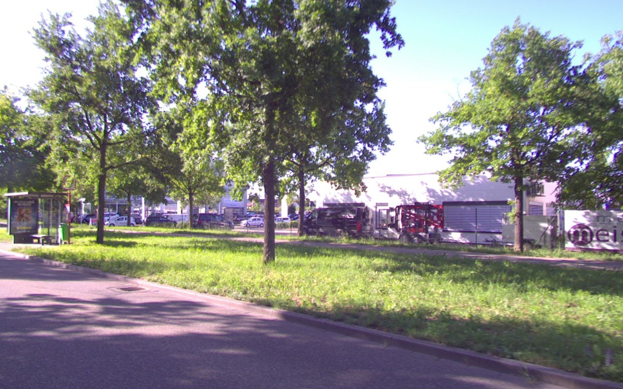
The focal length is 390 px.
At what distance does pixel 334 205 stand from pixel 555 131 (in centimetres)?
1726

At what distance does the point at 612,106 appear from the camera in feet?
49.4

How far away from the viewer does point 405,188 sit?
92.3ft

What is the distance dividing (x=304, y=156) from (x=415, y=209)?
15438 millimetres

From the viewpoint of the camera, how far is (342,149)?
69.8 feet

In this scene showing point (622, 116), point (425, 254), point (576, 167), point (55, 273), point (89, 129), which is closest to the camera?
point (55, 273)

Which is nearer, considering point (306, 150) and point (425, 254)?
point (306, 150)

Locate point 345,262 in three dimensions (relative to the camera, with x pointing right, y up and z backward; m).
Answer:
(0.94, -1.88, -11.17)

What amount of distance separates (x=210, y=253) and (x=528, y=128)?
44.9 feet

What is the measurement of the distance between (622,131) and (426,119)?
8.09 m

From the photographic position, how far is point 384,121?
23.8 meters

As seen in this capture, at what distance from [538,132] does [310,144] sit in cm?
860

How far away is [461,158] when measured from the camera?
17.1 meters

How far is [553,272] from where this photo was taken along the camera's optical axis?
911 cm

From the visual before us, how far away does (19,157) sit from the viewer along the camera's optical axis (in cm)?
2565

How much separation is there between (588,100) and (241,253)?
13.7 m

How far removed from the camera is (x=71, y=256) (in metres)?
12.3

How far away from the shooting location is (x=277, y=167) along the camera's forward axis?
10.4 m

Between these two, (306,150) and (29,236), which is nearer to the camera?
(306,150)

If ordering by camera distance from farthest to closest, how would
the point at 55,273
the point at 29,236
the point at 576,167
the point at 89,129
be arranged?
1. the point at 29,236
2. the point at 576,167
3. the point at 89,129
4. the point at 55,273

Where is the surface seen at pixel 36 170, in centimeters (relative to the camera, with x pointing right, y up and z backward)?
(-1918, 162, -2639)

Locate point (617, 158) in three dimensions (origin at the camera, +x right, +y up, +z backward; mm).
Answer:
(14002, 1590, -19018)

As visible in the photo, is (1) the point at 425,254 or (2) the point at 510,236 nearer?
(1) the point at 425,254
